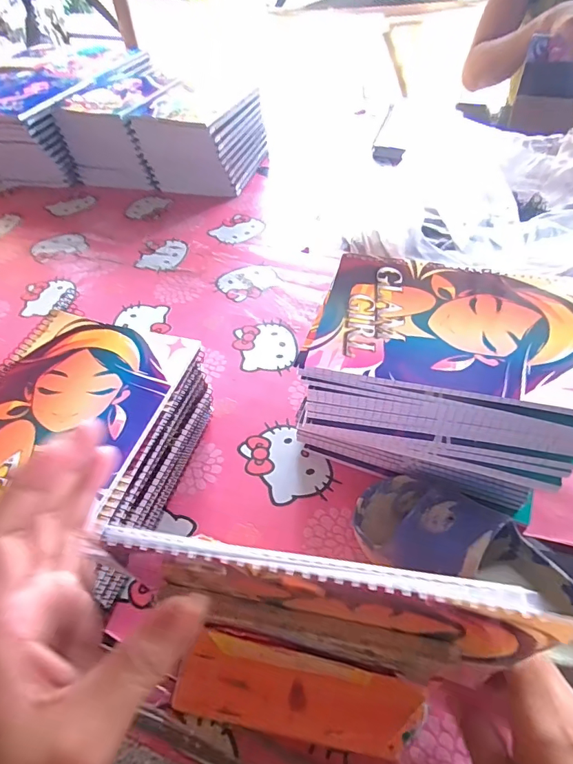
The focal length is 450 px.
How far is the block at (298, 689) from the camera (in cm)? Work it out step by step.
Edge pixels: (180, 666), (416, 726)
Physical size: about 15.9 cm
Apparent size = sqrt((416 - 180)^2 + (726 - 666)^2) = 244 px
Distance from the camera = focal length * physical size / apparent size = 450 * 15.9 / 244 = 29.3 cm
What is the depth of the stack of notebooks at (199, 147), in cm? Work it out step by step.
Edge pixels: (135, 137), (266, 137)
Physical size: about 23.1 cm
Apparent size = 266 - 135 = 131 px
Distance from the camera = focal length * physical size / apparent size = 450 * 23.1 / 131 = 79.4 cm
